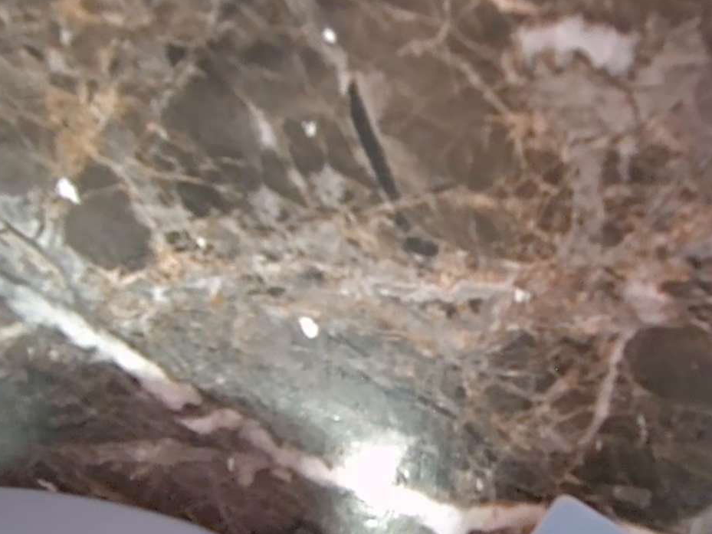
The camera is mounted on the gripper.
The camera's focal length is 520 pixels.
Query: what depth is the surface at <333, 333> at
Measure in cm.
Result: about 8.9 centimeters
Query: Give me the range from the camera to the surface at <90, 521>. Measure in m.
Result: about 0.102 meters
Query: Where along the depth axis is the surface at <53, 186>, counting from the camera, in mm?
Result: about 103 millimeters
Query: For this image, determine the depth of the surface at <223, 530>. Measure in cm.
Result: about 10.4 centimeters
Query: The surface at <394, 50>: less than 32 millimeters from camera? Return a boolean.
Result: false
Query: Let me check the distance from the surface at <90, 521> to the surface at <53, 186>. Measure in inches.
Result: about 2.2 inches
